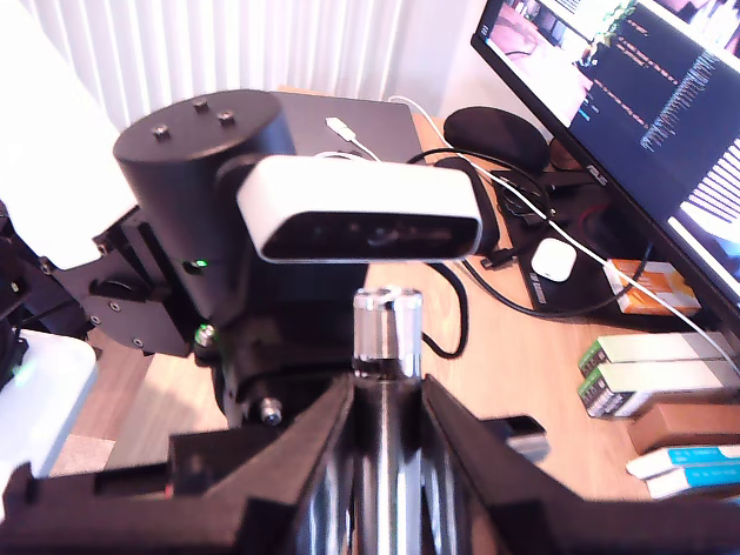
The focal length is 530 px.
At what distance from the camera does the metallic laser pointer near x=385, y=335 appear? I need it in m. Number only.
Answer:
0.11
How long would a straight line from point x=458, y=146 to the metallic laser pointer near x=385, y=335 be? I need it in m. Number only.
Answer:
0.76
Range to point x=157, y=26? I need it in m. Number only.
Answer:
0.96
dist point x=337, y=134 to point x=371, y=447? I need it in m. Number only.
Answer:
0.72
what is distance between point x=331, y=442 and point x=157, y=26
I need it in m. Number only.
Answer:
1.05
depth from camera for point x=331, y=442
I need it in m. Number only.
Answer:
0.10
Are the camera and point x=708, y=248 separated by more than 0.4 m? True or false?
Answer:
true
